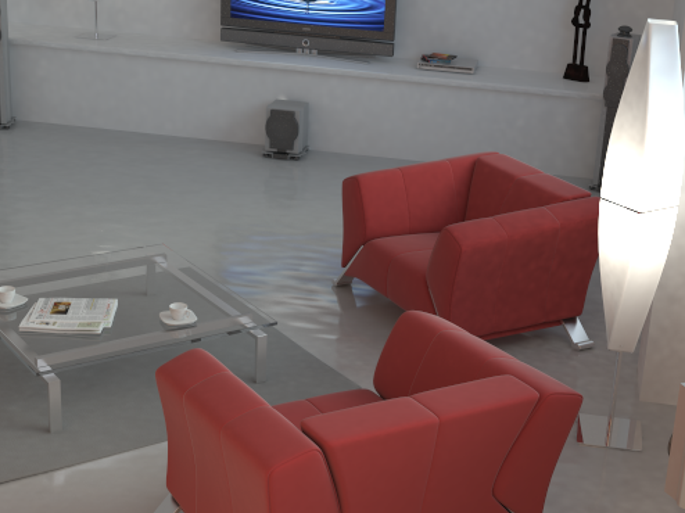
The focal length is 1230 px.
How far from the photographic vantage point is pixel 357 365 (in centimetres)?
582

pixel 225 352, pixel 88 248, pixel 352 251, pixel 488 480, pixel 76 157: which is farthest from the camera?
pixel 76 157

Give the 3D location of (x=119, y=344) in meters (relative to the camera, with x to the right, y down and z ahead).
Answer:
(-0.93, 0.37, 5.24)

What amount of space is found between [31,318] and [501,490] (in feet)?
7.61

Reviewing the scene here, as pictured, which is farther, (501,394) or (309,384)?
(309,384)

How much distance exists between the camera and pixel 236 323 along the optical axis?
18.0 feet

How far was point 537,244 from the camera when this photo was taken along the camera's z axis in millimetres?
5797

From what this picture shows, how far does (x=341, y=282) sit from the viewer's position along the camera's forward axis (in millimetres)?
6745

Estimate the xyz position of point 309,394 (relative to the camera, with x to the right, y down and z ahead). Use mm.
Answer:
(-142, 613, 5491)

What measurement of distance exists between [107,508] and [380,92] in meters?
5.17

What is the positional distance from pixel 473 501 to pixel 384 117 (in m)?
5.49

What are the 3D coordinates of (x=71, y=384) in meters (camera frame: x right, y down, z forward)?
(-1.18, 0.56, 5.50)

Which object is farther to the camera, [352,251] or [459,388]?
[352,251]

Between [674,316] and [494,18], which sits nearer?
[674,316]

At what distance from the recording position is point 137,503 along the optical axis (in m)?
4.62

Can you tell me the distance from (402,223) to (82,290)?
5.52 ft

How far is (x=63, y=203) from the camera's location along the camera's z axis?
26.0 feet

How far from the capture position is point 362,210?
636 cm

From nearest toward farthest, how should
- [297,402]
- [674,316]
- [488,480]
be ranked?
[488,480] → [297,402] → [674,316]

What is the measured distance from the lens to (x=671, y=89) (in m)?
4.68

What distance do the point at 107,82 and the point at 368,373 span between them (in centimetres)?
467

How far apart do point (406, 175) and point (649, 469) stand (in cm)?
219

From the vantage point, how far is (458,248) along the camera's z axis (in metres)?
5.60
